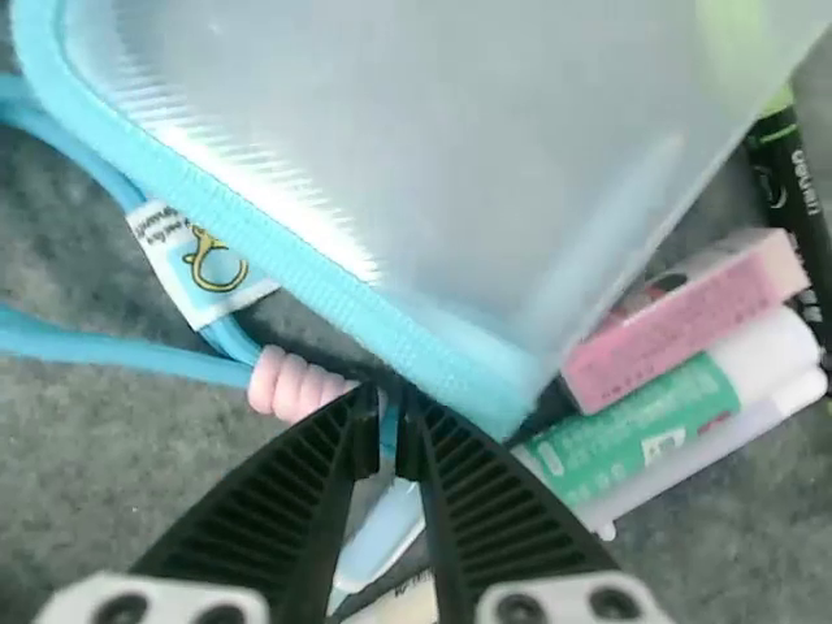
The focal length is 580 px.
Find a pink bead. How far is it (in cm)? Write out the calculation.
Pixel: (293, 385)
Opposite edges: (284, 420), (310, 364)
Span in the image = sqrt((310 - 284)^2 + (420 - 364)^2) = 62 px
Real span ≈ 1.6 cm
Depth = focal length * real span / span in the image = 580 * 1.6 / 62 = 15.0 cm
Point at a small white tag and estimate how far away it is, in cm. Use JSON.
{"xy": [196, 254], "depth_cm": 15.4}
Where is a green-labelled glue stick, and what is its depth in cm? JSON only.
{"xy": [650, 416], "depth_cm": 15.5}
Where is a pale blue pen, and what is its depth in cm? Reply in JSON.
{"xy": [378, 538], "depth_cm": 15.8}
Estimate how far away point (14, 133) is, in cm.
14.9
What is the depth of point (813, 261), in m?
0.156
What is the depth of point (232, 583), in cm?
8.0
